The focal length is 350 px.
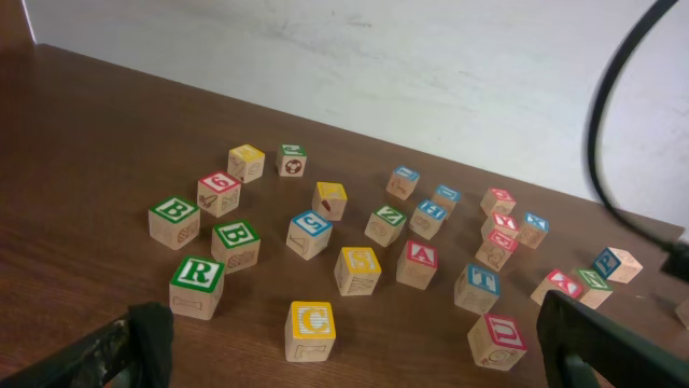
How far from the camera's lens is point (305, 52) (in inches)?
21.59

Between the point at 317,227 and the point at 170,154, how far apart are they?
21.9 centimetres

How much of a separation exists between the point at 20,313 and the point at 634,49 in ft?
2.433

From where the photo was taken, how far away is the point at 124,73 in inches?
22.29

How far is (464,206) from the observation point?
0.498m

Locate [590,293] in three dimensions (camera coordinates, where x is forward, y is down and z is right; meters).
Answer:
(0.364, 0.104, 0.258)

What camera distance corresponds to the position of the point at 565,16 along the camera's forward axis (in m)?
0.488

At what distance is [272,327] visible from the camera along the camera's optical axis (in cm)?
26.6

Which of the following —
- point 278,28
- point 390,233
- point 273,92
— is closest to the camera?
point 390,233

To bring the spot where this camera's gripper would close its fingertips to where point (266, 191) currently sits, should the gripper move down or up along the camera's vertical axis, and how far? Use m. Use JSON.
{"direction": "up", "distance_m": 0.038}

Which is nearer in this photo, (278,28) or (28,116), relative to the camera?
(28,116)

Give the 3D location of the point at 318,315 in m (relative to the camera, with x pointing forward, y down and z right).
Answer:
(0.248, 0.086, -0.019)

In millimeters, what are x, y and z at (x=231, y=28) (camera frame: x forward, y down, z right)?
(541, -258, -176)

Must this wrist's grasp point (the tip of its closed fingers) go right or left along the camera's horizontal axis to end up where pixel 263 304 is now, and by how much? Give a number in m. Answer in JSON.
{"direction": "left", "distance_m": 0.064}

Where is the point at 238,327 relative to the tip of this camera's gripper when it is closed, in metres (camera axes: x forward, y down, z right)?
(0.163, 0.064, -0.078)

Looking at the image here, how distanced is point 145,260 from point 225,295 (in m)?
0.074

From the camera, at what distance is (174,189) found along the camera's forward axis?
1.206ft

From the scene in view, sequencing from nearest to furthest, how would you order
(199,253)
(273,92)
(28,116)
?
1. (199,253)
2. (28,116)
3. (273,92)

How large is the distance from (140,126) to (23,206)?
0.592 ft

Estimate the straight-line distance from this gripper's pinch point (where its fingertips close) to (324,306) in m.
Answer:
0.168

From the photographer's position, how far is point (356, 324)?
28.7 centimetres

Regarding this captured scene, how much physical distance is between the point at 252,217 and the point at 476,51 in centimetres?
41.1

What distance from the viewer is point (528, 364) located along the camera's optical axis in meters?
0.297

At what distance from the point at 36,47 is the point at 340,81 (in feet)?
1.629

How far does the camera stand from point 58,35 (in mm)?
571

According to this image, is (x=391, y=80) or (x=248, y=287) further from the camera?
(x=391, y=80)
